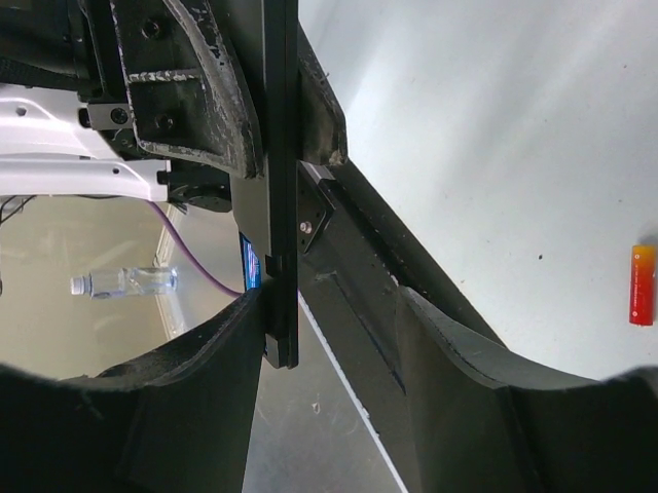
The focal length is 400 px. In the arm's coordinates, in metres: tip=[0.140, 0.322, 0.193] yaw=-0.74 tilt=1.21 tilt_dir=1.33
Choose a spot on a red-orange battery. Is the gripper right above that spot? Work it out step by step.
Red-orange battery: at (643, 261)
Spot straight below the gripper: (546, 286)
Error right in the picture ≈ 0.054 m
Error up in the picture ≈ 0.013 m
Picture right, in the arm's axes = (cos(yaw), sin(yaw)) = (cos(-0.74), sin(-0.74)) = (0.738, -0.674)
Picture up, in the arm's axes = (-sin(yaw), cos(yaw)) = (0.674, 0.738)
Move = error right × picture right + error up × picture up = 0.054 × (0.738, -0.674) + 0.013 × (0.674, 0.738) = (0.049, -0.027) m
New position = tip + move = (0.140, 0.322) + (0.049, -0.027) = (0.189, 0.295) m
Distance to move = √(0.049² + (-0.027)²) = 0.056 m
Lined up (within 0.02 m)? 0.056 ≥ 0.02, so no
